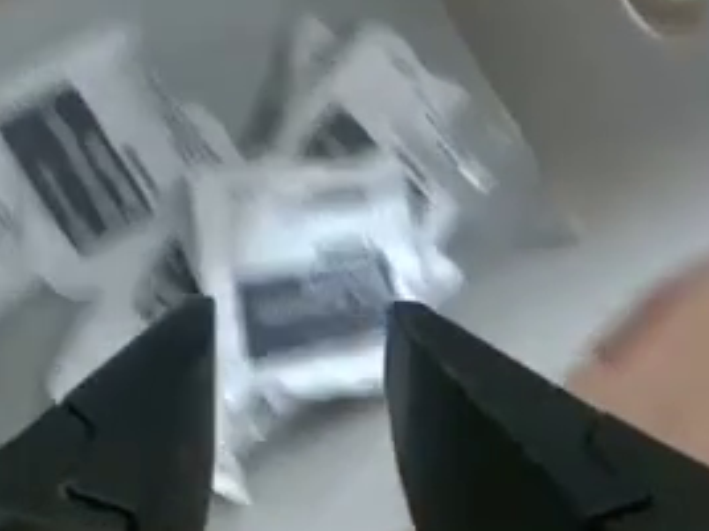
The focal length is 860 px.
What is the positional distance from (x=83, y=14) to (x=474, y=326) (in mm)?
119

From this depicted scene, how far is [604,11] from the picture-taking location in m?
0.21

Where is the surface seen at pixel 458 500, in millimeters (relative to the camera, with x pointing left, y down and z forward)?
(-10, 22, 85)

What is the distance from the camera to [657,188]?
21.2 centimetres

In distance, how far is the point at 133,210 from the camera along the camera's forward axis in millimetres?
186

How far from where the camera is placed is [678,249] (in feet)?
0.62

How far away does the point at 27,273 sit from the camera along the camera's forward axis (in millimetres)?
176

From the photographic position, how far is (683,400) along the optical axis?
0.27 metres

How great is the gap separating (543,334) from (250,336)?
63 mm

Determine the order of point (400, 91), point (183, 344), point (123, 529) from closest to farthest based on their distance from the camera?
point (123, 529) → point (183, 344) → point (400, 91)

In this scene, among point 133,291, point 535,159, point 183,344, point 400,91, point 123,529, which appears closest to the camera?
point 123,529

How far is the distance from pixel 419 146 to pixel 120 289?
0.267 feet

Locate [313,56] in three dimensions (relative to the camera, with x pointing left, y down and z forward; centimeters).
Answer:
(1.0, -5.2, 21.1)

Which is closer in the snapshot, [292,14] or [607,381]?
[292,14]

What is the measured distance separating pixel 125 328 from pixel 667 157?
0.431ft

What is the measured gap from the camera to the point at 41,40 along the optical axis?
184 millimetres

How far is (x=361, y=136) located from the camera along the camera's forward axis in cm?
20.8

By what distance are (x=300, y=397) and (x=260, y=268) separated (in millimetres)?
30

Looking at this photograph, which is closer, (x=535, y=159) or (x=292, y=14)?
(x=292, y=14)

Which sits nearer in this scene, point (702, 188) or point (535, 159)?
point (702, 188)

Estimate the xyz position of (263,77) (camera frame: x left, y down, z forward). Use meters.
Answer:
(0.023, -0.047, 0.209)

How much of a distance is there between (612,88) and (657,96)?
11 millimetres

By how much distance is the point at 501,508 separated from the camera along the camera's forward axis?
7.6cm
